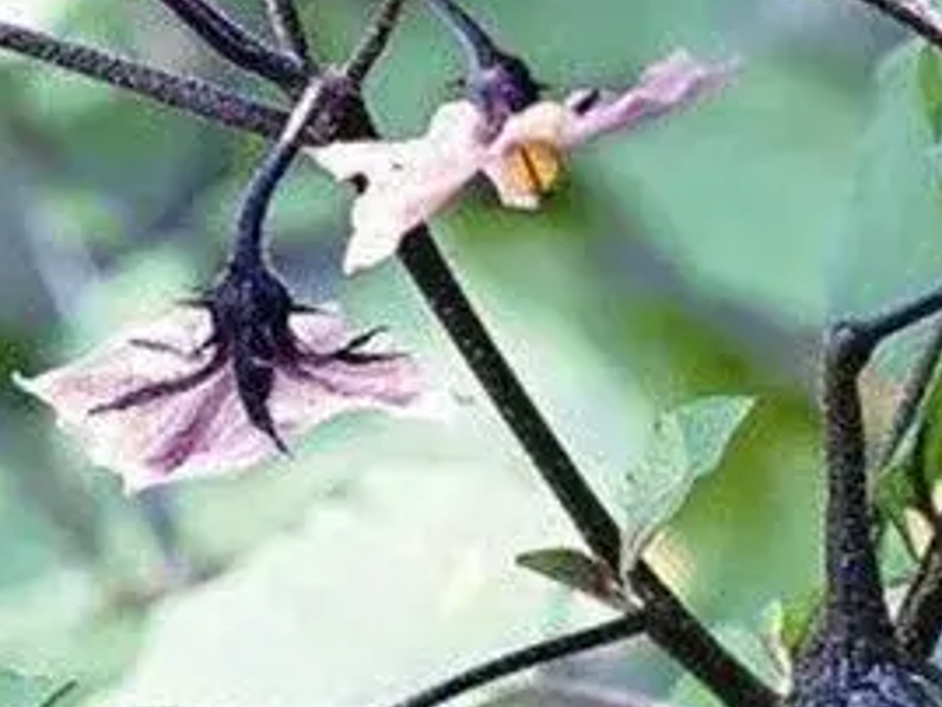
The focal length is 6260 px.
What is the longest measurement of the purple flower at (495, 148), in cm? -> 5.0cm
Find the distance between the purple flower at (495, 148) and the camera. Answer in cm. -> 78.4cm
